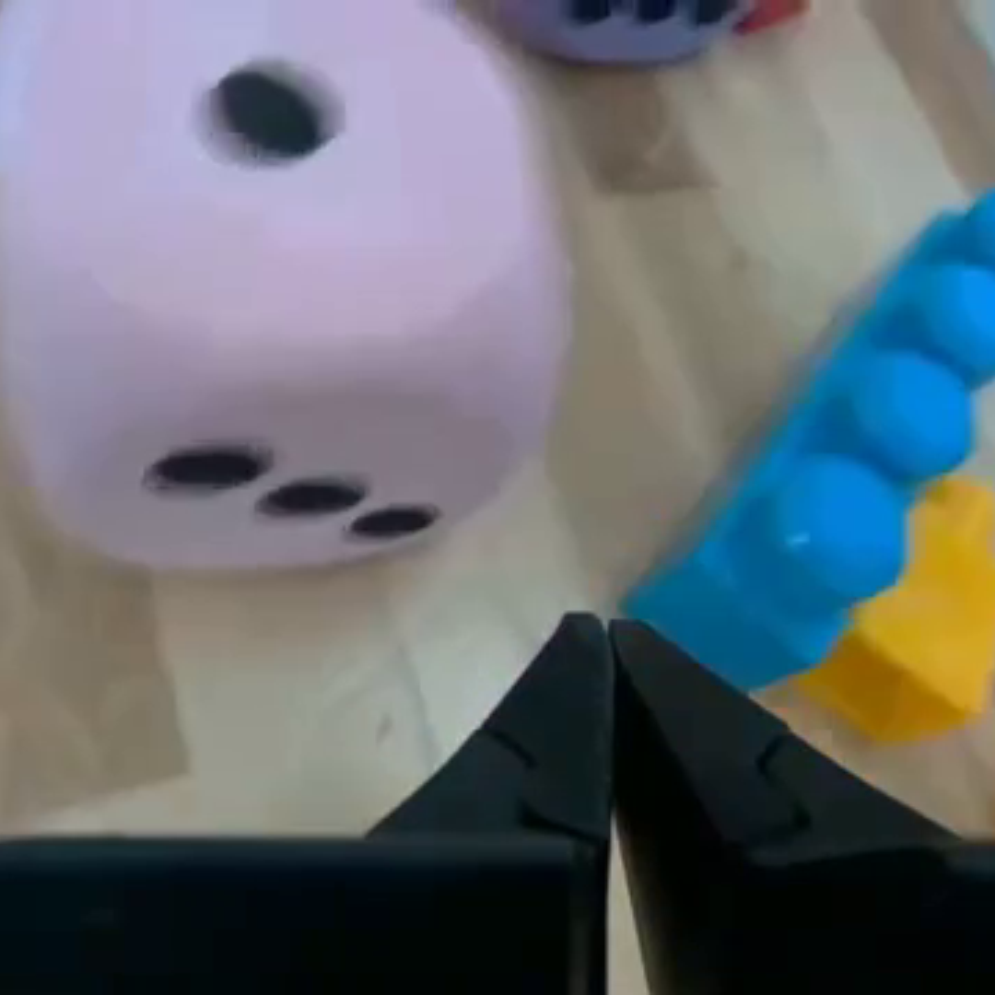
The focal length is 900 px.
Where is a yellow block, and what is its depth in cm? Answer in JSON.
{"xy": [905, 675], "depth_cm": 17.7}
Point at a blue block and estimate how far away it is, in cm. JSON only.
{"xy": [794, 551], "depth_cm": 15.2}
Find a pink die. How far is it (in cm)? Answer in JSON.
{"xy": [280, 261], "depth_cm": 11.3}
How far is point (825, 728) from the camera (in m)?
0.199
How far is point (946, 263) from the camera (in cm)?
20.1
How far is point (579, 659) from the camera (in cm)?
9.2
